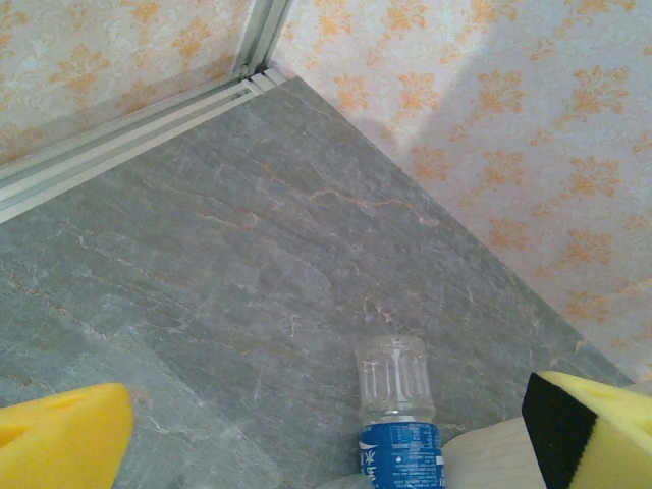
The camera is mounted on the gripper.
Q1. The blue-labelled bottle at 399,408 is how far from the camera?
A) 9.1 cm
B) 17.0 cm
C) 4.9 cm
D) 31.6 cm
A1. D

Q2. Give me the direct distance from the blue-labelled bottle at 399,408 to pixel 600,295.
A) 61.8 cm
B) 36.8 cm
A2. B

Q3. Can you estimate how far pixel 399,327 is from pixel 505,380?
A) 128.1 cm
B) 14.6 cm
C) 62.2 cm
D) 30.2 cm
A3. B

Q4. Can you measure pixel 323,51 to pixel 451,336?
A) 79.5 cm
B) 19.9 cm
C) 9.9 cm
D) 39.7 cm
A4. D

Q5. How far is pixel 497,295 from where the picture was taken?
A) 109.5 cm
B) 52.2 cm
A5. B

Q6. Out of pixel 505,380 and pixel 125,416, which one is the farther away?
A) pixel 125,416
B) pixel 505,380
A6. B

